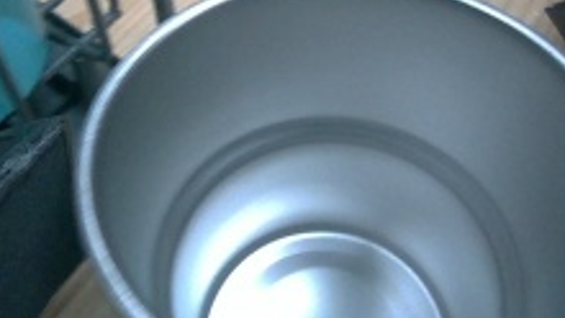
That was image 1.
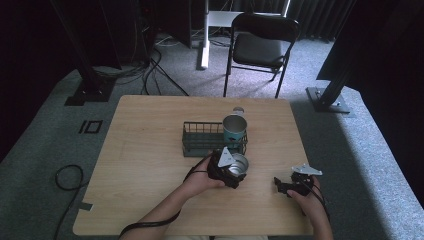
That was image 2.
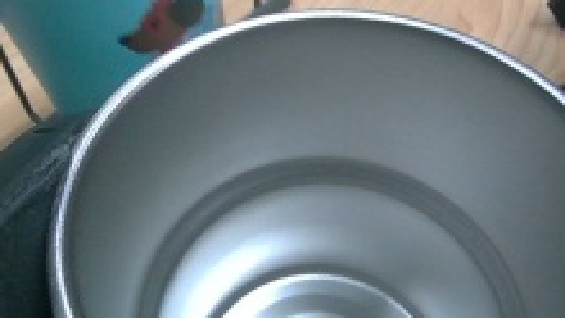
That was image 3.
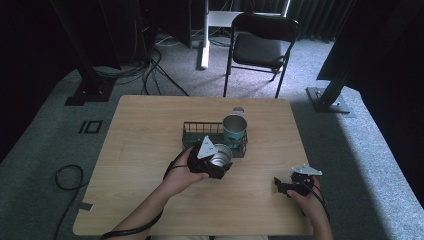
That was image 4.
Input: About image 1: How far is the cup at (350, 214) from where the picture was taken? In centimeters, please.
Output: In camera coordinates, the cup at (350, 214) has a depth of 13.9 centimetres.
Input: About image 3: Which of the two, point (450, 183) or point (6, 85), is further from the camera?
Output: Depth comparison of point (450, 183) and point (6, 85): the farther is point (6, 85).
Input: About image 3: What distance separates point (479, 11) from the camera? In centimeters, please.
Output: The camera is separated from point (479, 11) by 35.3 centimetres.
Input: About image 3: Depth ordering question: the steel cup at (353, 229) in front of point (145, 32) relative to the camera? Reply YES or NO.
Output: YES.
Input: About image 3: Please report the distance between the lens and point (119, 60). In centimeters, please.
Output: Judging by eye, point (119, 60) is 16.1 centimetres from the camera.
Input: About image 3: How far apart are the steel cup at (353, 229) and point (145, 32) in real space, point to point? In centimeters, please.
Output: A string stretched from the steel cup at (353, 229) to point (145, 32) would measure 8.7 centimetres.
